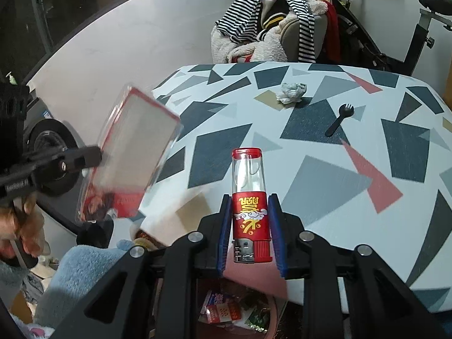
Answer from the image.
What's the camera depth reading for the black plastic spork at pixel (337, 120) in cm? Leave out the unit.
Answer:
32.2
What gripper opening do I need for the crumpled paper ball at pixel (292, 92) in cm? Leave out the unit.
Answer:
4.3
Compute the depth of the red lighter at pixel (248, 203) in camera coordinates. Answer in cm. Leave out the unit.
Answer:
11.8
